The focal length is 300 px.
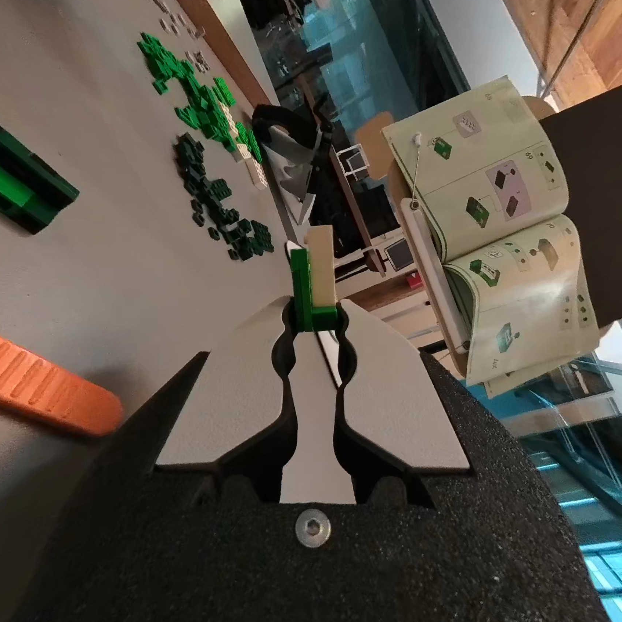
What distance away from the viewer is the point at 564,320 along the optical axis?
1.269ft

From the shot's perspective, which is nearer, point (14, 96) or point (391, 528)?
point (391, 528)

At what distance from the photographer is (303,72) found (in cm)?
319.4

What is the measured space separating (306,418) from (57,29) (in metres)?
0.288

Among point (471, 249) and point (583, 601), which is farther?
point (471, 249)

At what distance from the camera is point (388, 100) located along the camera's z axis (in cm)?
404.5

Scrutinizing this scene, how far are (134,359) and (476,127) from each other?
452 mm

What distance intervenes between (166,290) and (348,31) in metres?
5.667

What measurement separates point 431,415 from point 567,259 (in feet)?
1.383

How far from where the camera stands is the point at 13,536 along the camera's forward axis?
74 mm

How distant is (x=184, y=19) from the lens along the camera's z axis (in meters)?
0.366

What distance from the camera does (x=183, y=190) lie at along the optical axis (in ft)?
0.707

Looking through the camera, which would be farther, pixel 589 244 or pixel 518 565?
pixel 589 244

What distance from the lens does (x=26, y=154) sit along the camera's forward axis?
10.2 cm

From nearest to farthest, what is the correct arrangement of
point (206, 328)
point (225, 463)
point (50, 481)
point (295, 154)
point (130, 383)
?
point (225, 463), point (50, 481), point (130, 383), point (206, 328), point (295, 154)

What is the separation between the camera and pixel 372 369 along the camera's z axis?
87mm

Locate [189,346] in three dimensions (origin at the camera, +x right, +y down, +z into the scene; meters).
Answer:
(-0.065, 0.020, 0.160)

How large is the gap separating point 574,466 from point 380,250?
443.6 centimetres

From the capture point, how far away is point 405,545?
0.149 feet

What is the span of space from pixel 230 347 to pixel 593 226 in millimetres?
502

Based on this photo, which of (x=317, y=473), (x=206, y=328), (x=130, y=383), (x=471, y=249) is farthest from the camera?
(x=471, y=249)

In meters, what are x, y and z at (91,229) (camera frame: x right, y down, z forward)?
(-0.096, -0.035, 0.133)

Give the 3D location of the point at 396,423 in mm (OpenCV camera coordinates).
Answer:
(21, 28, 70)
